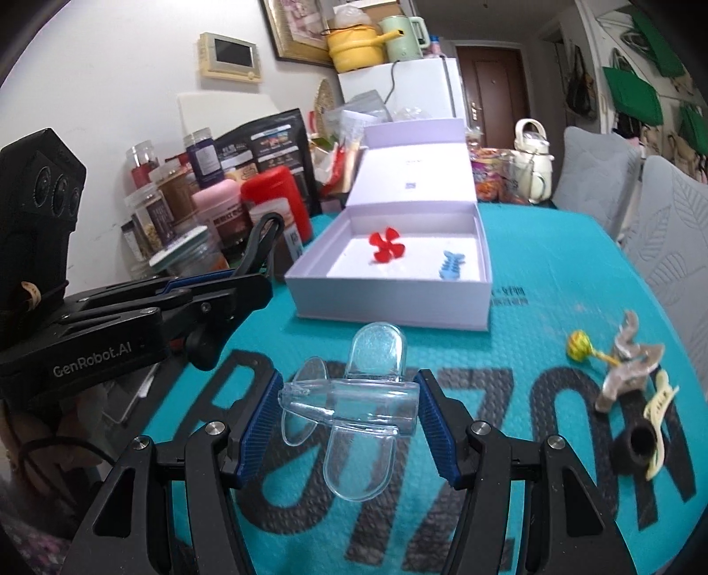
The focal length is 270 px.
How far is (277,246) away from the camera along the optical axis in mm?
368

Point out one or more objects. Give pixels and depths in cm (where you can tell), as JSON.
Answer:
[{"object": "clear plastic clip", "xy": [354, 407]}, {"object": "desk", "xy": [553, 283], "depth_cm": 27.2}]

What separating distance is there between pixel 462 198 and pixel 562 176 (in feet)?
2.387

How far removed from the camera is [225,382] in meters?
0.267

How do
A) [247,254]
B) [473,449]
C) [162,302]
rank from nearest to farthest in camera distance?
[473,449] → [162,302] → [247,254]

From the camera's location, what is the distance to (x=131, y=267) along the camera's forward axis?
0.380 metres

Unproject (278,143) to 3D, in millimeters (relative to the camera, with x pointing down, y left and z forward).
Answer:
(-328, 144, 482)

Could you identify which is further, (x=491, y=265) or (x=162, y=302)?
(x=491, y=265)

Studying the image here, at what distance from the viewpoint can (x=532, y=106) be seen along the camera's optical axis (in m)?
2.191

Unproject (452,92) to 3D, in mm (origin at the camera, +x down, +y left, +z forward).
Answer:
(-834, -414, 787)

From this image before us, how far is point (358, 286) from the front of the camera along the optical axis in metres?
0.272

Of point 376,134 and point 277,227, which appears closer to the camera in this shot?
point 277,227

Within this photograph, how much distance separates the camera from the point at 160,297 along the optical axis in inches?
3.69

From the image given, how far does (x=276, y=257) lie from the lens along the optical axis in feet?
1.240

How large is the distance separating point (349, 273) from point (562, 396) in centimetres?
30.5

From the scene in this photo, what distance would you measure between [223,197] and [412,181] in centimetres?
33.7

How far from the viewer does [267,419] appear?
0.301ft

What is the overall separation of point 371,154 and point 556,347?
51.2 centimetres
